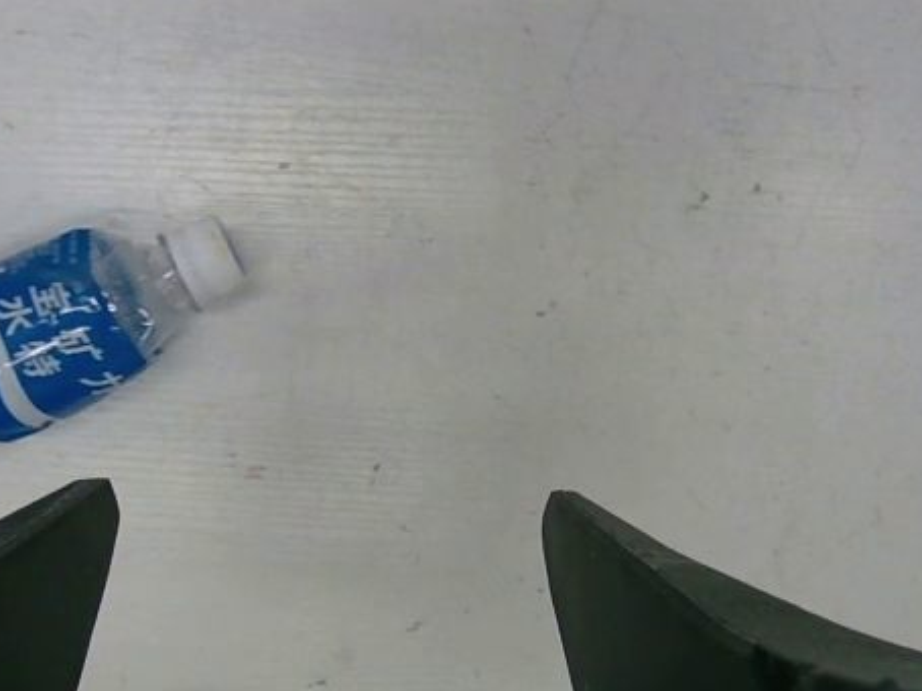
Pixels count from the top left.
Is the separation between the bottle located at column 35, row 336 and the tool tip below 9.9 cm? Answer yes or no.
No
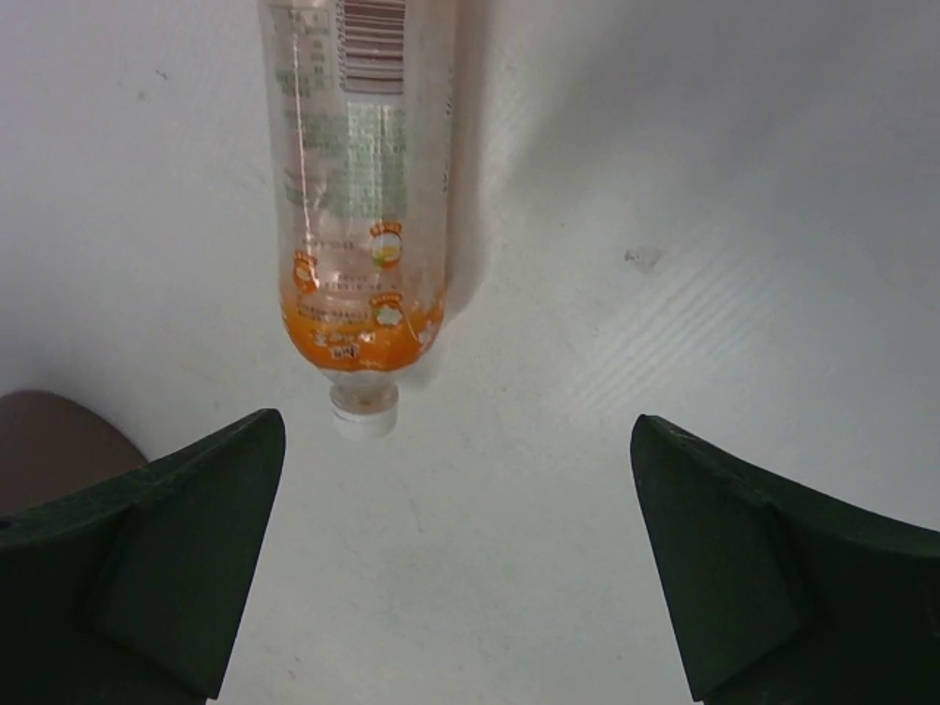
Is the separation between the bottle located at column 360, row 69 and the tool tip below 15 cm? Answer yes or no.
Yes
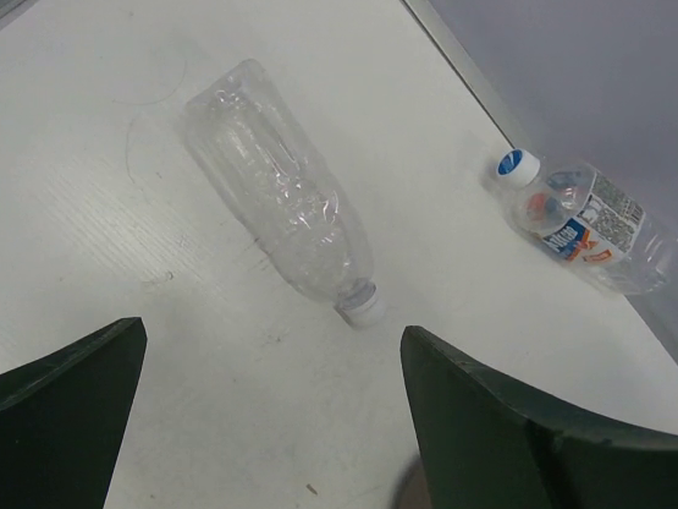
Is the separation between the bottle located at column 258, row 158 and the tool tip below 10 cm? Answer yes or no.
No
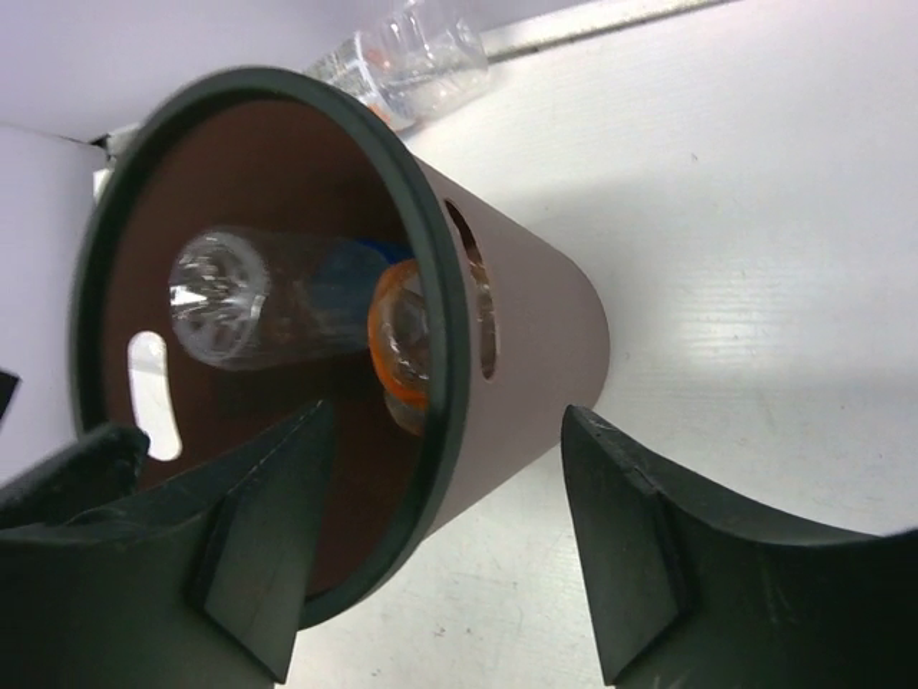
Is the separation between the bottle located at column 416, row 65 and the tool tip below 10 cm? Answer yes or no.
No
